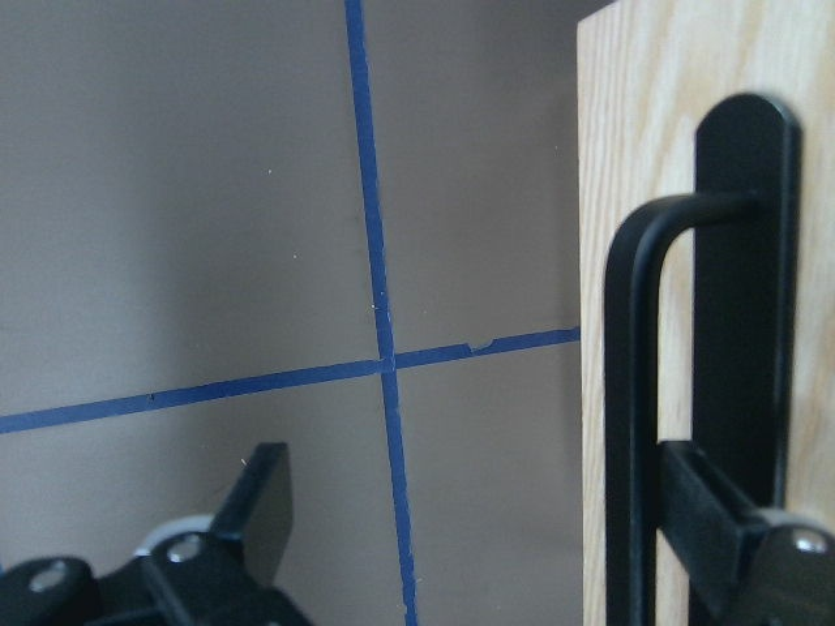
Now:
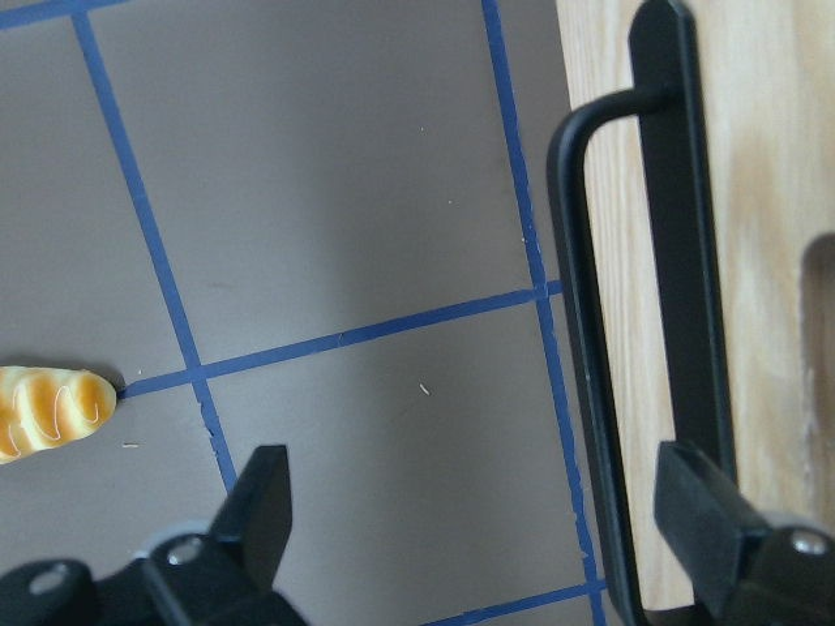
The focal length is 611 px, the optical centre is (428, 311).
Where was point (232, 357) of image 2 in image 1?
[5, 415]
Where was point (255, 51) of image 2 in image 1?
[70, 54]
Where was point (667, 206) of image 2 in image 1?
moved
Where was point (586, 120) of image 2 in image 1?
moved
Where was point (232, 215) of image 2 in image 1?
[21, 244]
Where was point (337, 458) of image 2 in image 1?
[131, 540]
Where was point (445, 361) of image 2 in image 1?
[273, 434]
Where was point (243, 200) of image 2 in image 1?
[37, 227]
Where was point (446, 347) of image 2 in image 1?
[276, 418]
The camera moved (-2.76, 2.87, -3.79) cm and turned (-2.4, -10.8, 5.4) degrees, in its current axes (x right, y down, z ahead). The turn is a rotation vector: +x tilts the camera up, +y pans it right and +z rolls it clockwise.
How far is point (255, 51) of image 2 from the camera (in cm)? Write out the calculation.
Same point in image 1: (70, 54)
Lens distortion: small
With the camera's turn undone = (70, 54) rotated by (2.4, 10.8, -5.4) degrees = (185, 75)
Disparity in x = 185 - 255 = -70 px
Pixels from centre = 185 - 428 = -243 px
Depth = (focal length * move right - pixels from centre * move ahead) / disparity = (611 * (-2.76) - (-243) * (-3.79)) / (-70) = (-1686.36 - 920.97) / (-70) = -2607.33 / (-70) = 37.2 cm
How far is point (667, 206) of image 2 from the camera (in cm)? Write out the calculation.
Same point in image 1: it moved, so can't triangulate
Estimated depth: about 19.4 cm
